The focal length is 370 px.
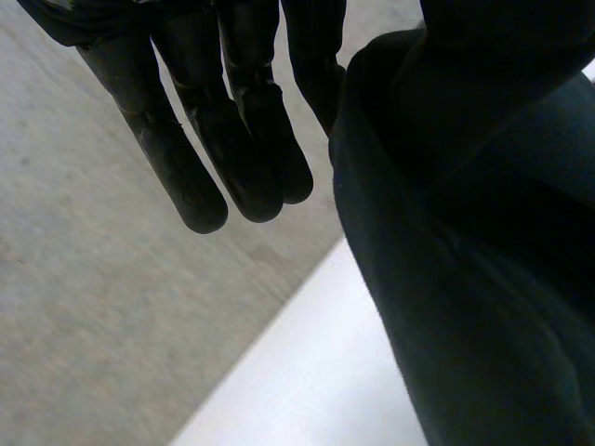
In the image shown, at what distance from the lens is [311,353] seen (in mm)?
486

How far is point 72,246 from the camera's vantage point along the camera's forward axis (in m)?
0.588

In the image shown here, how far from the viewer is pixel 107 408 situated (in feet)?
1.905

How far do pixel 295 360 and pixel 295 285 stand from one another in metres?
0.229

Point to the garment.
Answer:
(483,279)

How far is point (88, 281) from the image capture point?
0.591 m

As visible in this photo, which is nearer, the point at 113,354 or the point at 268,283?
the point at 113,354

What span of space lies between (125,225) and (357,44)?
0.650 metres

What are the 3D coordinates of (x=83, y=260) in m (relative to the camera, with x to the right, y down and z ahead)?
(-0.351, 0.057, 0.592)

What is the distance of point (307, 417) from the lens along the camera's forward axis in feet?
1.299

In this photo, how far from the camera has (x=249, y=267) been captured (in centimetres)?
69.5

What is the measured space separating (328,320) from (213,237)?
10.89 inches

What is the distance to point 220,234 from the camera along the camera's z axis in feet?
2.238

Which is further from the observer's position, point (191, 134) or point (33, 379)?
point (191, 134)

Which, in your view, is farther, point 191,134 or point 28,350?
point 191,134

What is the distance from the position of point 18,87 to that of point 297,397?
2.102 feet

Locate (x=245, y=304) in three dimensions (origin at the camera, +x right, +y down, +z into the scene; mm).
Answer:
(-98, 147, 684)

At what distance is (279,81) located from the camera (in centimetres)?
76.5
